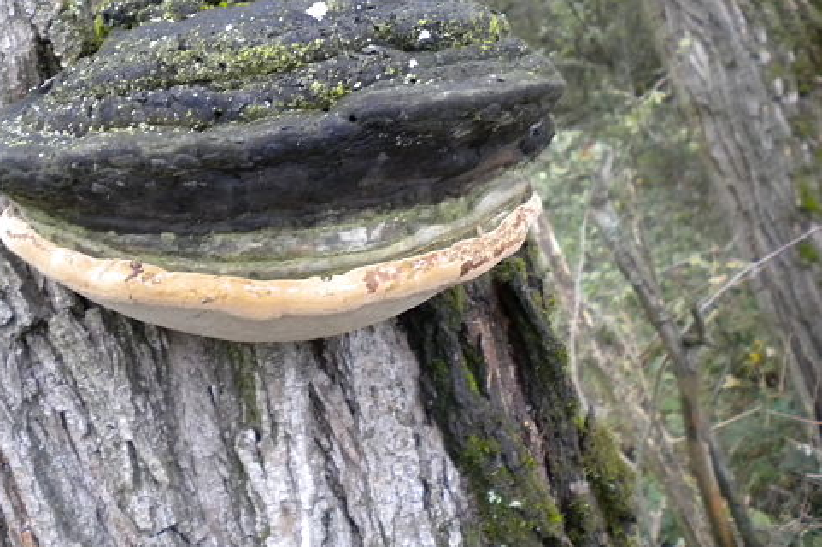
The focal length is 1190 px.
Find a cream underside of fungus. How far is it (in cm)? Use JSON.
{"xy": [270, 298], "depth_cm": 51.2}
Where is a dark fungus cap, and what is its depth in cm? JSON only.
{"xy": [274, 101], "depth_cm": 51.6}
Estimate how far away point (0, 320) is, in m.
0.657
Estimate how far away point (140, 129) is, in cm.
52.3
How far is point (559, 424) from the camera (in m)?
0.746
